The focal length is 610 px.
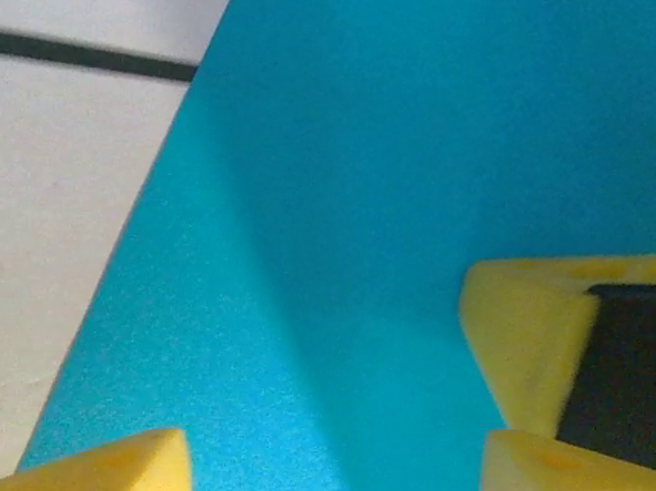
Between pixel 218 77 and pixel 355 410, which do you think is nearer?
pixel 218 77

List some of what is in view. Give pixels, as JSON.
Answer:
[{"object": "flat paper", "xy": [450, 95]}]

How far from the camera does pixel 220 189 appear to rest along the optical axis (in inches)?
4.42

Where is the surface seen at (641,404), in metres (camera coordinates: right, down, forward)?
(0.049, 0.025, 0.095)

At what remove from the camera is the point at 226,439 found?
118 millimetres

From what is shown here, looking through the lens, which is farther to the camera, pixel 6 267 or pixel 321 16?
pixel 321 16

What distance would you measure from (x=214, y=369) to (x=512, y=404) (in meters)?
0.056

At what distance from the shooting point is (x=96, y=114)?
0.097 metres

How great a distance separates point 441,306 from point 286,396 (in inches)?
1.81

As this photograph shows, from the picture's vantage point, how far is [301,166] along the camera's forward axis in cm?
12.4

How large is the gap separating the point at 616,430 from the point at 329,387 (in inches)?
2.26

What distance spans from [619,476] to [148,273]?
0.077 meters

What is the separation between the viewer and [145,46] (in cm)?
10.1

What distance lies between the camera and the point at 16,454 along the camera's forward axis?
0.093m

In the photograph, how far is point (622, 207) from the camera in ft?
0.578

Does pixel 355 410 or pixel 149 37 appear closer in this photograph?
pixel 149 37

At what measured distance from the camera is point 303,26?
12.1 cm

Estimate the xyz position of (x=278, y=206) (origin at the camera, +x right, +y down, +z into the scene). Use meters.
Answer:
(-0.010, -0.008, 0.121)
